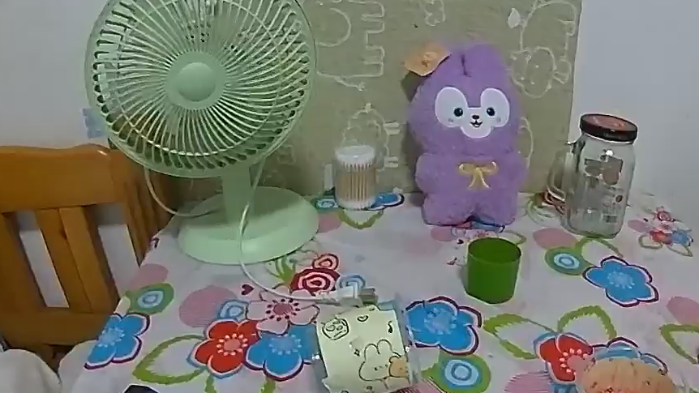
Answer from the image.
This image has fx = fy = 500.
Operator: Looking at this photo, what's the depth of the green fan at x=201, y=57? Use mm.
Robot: 384
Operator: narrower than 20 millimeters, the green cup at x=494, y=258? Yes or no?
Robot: no
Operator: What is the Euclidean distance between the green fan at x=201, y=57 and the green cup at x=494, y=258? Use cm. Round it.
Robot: 33
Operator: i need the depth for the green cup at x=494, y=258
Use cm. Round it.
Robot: 49
